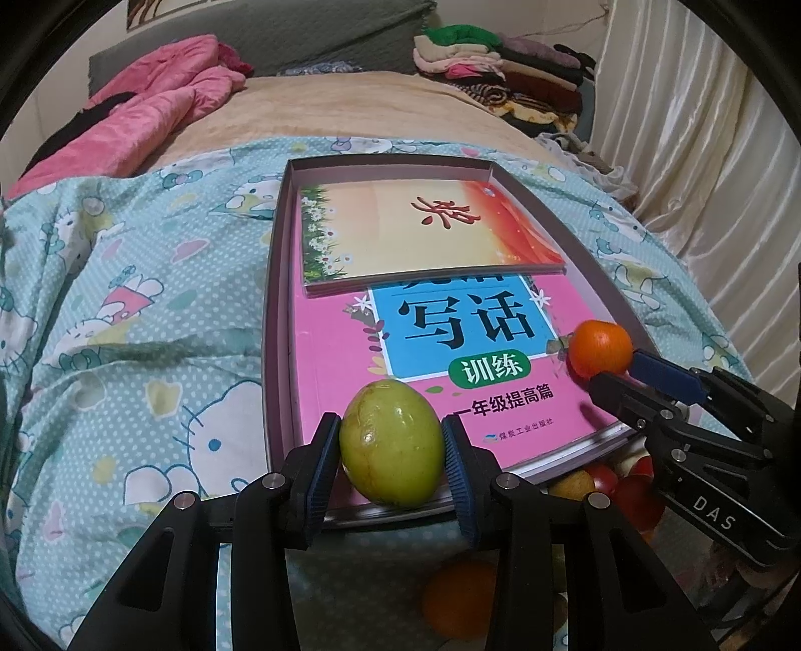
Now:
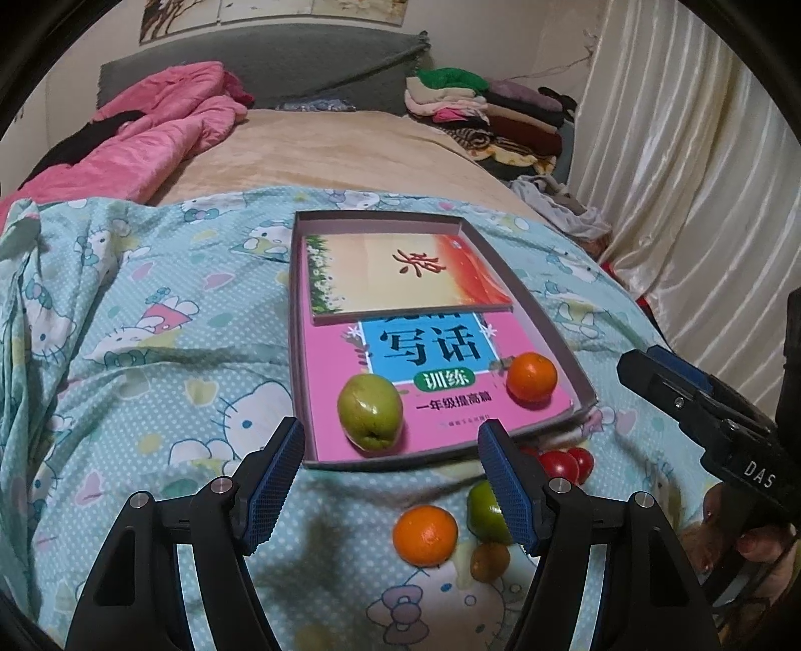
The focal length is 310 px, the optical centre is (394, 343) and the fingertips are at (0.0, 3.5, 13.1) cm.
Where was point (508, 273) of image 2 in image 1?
[557, 225]
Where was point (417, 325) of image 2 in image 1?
[448, 292]
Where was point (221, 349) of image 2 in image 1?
[180, 340]
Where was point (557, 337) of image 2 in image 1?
[625, 306]
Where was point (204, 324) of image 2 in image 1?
[164, 307]
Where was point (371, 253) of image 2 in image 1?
[383, 201]
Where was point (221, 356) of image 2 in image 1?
[182, 349]
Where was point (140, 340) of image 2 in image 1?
[93, 335]
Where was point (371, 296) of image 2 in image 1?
[384, 255]
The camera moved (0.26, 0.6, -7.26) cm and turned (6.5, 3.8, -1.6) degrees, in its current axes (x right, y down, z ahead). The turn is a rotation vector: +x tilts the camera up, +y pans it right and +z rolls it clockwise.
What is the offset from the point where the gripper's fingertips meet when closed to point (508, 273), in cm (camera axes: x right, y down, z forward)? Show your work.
Same point in image 1: (557, 225)
Lens distortion: too large to triangulate
Depth by eye: about 32.3 cm
Right of the camera: about 12.8 cm
Down from the camera: about -7.8 cm
From the fingertips = (right, down, depth) - fingertips = (12.8, -7.8, 32.3) - (0.0, 3.5, 13.1) = (12.8, -11.3, 19.2) cm
Would the fingertips close on that exact spot? no
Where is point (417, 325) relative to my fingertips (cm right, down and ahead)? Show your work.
Same point in image 1: (448, 292)
Lens distortion: too large to triangulate
Depth by eye: about 27.4 cm
Right of the camera = (x - centre x) * depth / focal length = (417 - 394) * 27.4 / 310 = 2.0 cm
Down from the camera = (y - centre y) * depth / focal length = (325 - 343) * 27.4 / 310 = -1.6 cm
From the fingertips = (right, down, depth) - fingertips = (2.0, -1.6, 27.4) - (0.0, 3.5, 13.1) = (2.0, -5.1, 14.3) cm
Would the fingertips close on that exact spot? no
